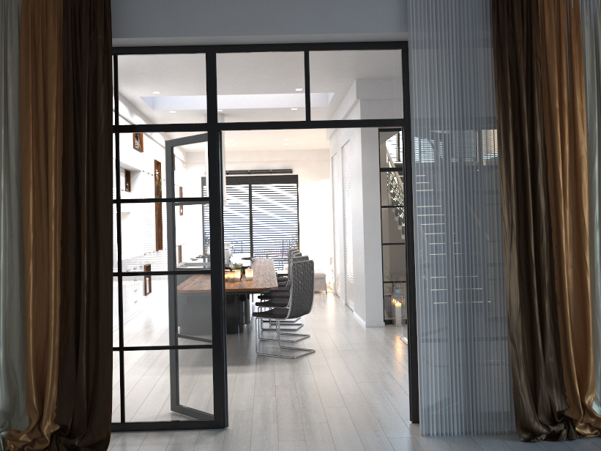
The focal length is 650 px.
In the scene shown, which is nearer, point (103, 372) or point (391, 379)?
point (103, 372)

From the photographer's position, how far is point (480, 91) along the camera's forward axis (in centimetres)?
439

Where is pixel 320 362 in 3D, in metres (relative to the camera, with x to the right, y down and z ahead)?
(0.21, 1.39, 6.65)

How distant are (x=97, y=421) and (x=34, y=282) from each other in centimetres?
98

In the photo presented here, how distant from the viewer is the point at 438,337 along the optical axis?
439cm

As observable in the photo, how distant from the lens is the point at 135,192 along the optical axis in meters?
4.53

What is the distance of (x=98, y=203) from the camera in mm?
4152

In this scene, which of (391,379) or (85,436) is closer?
(85,436)

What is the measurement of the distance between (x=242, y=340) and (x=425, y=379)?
3.92m

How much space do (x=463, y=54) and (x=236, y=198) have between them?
526 inches

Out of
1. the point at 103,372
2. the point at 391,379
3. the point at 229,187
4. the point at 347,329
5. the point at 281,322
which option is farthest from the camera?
the point at 229,187

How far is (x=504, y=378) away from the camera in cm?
439

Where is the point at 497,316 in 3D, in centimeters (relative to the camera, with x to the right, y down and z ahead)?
(131, 61, 441)

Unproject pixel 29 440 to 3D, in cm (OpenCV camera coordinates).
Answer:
(-173, 138, 412)

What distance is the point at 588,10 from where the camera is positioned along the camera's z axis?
443 cm

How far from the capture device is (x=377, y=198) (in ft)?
28.9

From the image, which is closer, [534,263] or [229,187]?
[534,263]

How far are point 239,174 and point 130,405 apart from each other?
1280 cm

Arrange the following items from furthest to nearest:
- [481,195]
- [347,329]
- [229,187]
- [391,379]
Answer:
[229,187] → [347,329] → [391,379] → [481,195]

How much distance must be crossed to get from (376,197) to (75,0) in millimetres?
5367

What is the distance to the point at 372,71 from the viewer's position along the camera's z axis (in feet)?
15.1

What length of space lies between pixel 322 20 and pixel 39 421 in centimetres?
324

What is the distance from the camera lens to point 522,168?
4.33 meters
